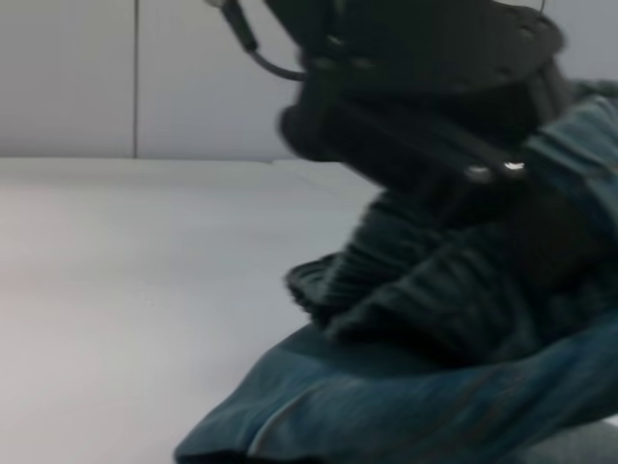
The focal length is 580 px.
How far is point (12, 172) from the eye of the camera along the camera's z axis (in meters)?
0.664

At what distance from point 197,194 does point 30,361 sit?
0.378m

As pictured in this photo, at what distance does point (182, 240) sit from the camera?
520mm

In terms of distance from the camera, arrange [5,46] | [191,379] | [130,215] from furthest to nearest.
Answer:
[5,46] → [130,215] → [191,379]

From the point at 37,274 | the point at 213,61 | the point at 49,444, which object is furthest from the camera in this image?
the point at 213,61

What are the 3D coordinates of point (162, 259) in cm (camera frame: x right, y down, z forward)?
(-12.3, 2.1, 47.1)

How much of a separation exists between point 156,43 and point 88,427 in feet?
1.993

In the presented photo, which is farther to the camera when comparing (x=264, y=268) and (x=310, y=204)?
(x=310, y=204)

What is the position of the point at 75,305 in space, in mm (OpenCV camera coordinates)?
(-154, 46, 378)

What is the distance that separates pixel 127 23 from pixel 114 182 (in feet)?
0.694

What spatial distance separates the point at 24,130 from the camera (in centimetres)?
73.4

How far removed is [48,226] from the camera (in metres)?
0.511

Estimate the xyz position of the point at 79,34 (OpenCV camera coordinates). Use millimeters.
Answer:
(-286, -242, 717)

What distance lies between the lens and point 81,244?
481mm

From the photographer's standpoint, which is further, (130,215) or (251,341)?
(130,215)

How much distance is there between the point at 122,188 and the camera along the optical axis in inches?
25.82

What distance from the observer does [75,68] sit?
0.731 metres

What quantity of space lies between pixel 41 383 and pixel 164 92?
22.47 inches

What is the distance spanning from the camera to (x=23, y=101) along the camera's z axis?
0.720m

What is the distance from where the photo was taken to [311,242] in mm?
563

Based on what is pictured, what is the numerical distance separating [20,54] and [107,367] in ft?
1.741

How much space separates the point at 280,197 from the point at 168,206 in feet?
0.490

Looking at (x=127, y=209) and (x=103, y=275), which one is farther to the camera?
(x=127, y=209)
